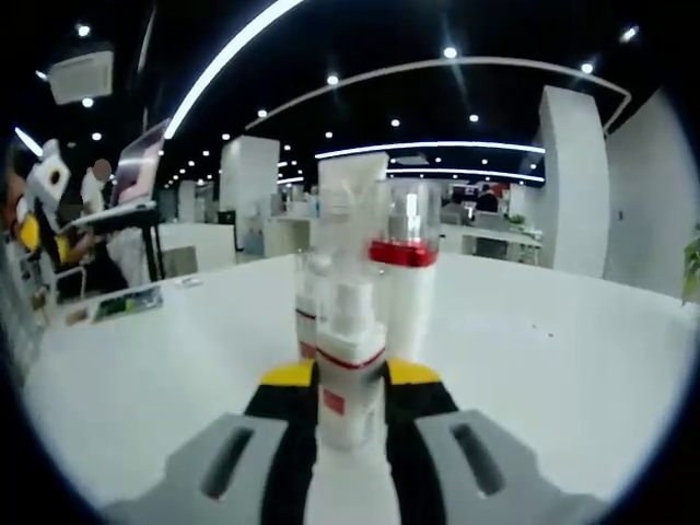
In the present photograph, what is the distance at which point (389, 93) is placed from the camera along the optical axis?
284.2cm

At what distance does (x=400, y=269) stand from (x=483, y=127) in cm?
471.7

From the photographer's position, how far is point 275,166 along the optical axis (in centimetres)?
449.9

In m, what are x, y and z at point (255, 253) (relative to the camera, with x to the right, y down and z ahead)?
(-1.789, -0.143, 4.058)

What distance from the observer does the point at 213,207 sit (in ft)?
15.339

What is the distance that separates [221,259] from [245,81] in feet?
8.703

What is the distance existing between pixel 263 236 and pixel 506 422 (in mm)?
4195

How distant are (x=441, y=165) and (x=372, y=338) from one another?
6273 mm

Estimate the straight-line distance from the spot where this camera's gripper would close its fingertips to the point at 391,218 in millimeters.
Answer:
81

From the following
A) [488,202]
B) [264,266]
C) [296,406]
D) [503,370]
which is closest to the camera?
[296,406]

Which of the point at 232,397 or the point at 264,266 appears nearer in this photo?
the point at 232,397

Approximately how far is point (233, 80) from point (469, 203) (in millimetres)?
4777

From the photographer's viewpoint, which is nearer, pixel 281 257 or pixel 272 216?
pixel 281 257

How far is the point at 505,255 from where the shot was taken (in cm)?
248.7

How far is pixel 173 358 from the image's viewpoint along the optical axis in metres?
0.175

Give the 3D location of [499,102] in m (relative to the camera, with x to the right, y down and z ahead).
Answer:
(2.258, -2.408, 2.284)

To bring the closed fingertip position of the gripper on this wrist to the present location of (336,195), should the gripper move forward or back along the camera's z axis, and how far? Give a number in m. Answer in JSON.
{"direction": "forward", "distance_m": 0.029}

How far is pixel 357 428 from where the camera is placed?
0.097 metres

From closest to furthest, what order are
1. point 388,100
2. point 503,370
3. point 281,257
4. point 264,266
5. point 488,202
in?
point 503,370, point 264,266, point 281,257, point 388,100, point 488,202

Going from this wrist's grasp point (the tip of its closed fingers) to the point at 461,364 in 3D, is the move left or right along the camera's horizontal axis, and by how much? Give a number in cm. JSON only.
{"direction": "right", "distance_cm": 10.2}

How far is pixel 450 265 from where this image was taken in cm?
63.6

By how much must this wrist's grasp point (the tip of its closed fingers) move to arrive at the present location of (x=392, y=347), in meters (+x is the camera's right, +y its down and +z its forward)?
(0.014, -0.003, 0.001)

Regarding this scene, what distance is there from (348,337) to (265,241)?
3.888 meters

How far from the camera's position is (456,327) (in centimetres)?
27.5

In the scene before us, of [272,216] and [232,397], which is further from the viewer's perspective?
[272,216]

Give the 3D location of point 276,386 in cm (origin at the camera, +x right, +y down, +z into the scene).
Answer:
(-3.0, 5.2, 8.0)

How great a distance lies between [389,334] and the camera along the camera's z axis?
5.03 inches
